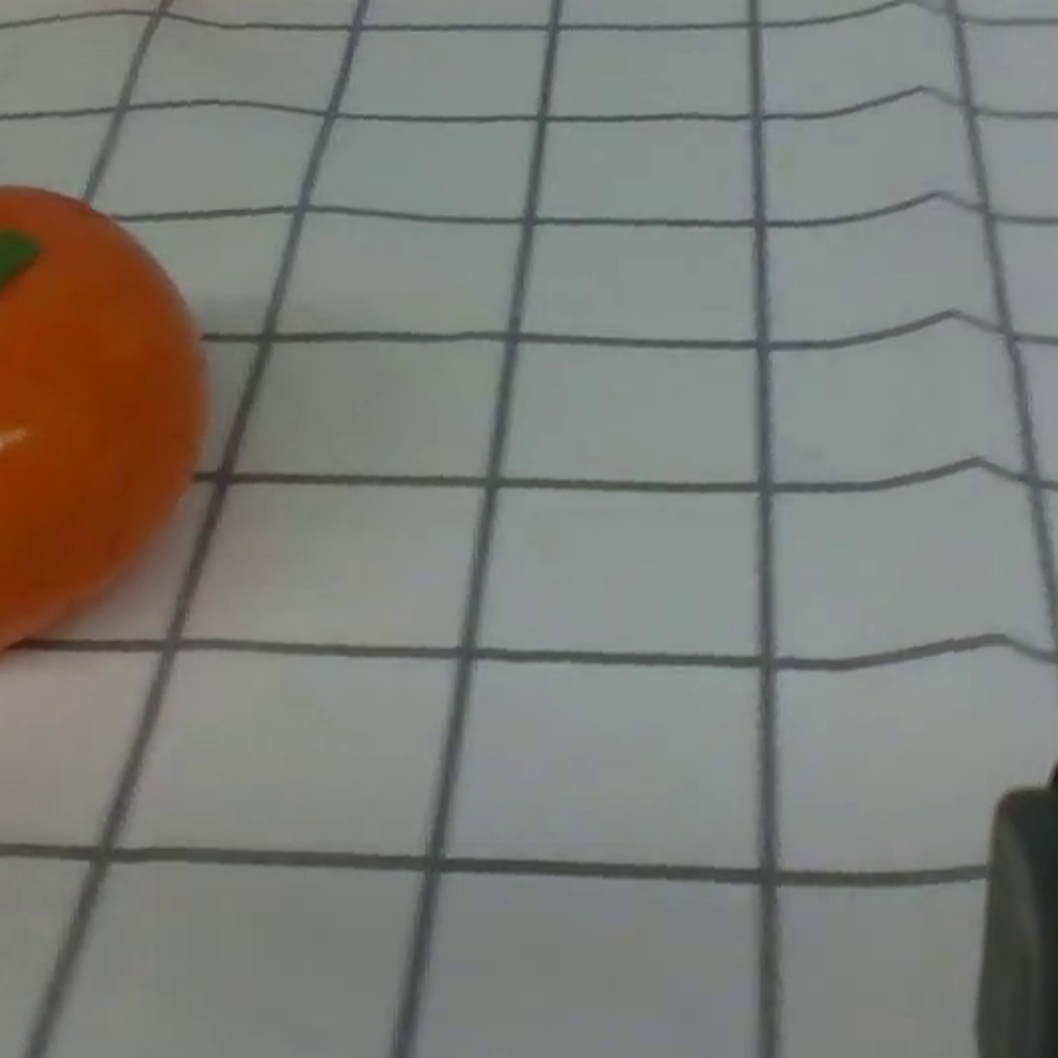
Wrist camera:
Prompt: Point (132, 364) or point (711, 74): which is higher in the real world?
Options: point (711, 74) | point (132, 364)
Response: point (132, 364)

